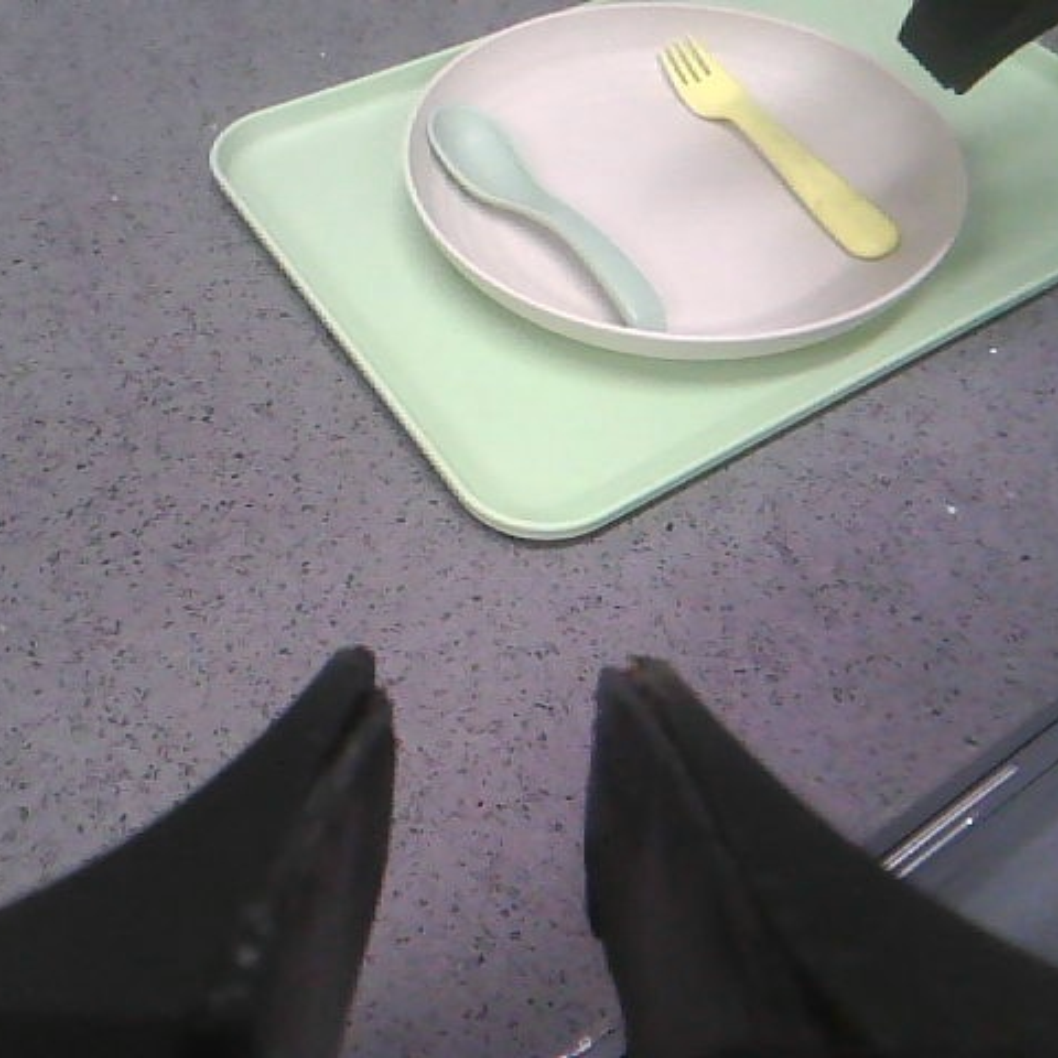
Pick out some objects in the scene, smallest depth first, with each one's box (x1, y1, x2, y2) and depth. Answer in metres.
- green spoon: [428, 106, 666, 331], 0.456 m
- yellow fork: [659, 37, 899, 260], 0.504 m

